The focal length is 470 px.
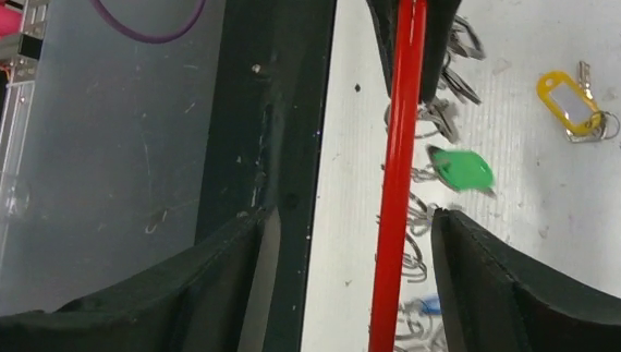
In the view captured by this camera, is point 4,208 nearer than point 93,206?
No

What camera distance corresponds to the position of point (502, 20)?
1.046ft

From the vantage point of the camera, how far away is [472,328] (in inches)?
3.99

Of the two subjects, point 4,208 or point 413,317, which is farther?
point 4,208

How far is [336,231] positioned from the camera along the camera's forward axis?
377 mm

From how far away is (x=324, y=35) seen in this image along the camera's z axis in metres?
0.41

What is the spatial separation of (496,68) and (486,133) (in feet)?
0.15

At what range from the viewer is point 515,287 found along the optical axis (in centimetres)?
8.1

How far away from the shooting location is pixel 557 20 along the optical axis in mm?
296

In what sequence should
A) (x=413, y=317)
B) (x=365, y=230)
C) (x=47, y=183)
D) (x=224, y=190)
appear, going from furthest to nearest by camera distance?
(x=47, y=183), (x=224, y=190), (x=365, y=230), (x=413, y=317)

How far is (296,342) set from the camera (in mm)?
383

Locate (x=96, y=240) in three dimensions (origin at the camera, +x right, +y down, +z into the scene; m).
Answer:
(-0.239, 0.072, 0.562)

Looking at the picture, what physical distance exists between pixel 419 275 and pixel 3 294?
589 millimetres

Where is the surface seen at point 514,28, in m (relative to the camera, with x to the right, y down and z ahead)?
(0.142, -0.103, 0.313)

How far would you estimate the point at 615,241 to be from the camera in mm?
261

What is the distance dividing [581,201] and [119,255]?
1.497 feet

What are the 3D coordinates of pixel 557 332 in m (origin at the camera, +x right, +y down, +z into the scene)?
(0.032, 0.020, 0.058)

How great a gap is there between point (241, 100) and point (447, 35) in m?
0.35

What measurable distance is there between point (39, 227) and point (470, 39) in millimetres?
575

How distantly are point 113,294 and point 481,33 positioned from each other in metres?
0.31

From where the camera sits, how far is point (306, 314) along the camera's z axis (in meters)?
0.38

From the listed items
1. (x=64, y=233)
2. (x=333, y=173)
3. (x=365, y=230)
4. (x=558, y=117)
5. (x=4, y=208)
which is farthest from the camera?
(x=4, y=208)
